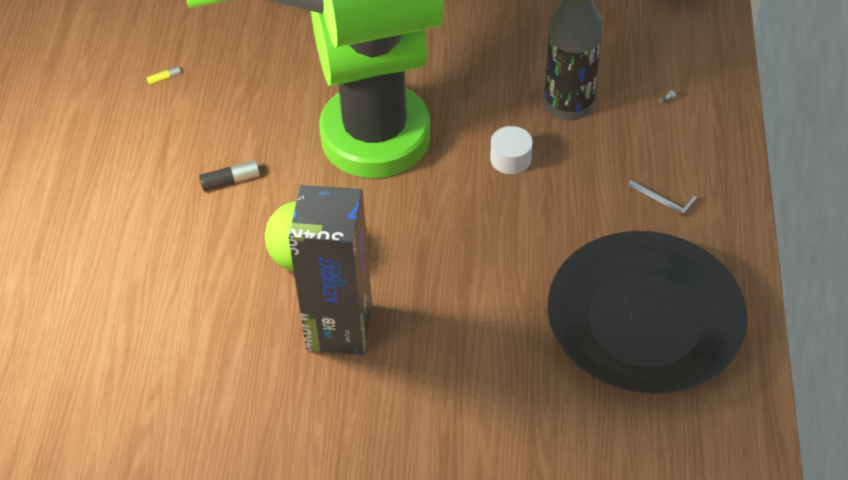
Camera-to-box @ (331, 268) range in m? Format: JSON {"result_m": 1.42}
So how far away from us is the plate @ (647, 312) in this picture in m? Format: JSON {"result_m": 1.56}
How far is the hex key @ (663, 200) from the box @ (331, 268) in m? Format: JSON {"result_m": 0.45}
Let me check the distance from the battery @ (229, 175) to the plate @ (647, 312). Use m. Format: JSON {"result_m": 0.52}
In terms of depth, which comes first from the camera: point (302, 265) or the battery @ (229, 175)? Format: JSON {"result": "point (302, 265)"}
